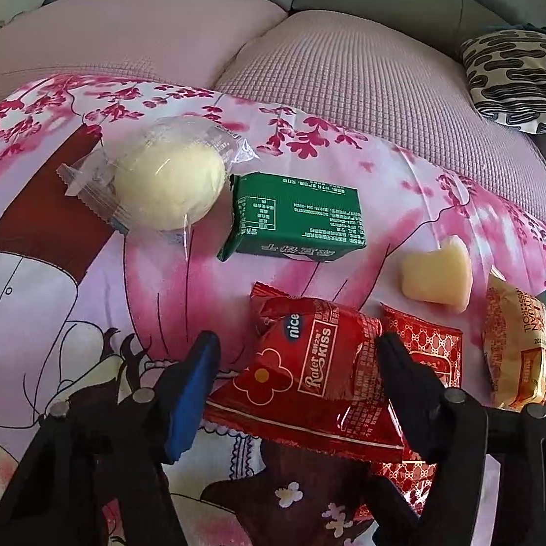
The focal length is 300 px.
Operator: After flipping this image so left swaps with right, is the wrapped pale bun on the right or left?
Robot: right
Operator: To wedge a folded napkin into the gap between the wrapped pale bun and the puffy red Kiss packet at pixel (317, 378), which side of the wrapped pale bun should it go against, from the camera's view: right or left?
Robot: right
Operator: Sorting items by how far they are from the camera, farthest first, does the green packet at pixel (297, 221) come after the puffy red Kiss packet at pixel (317, 378)?
Robot: no
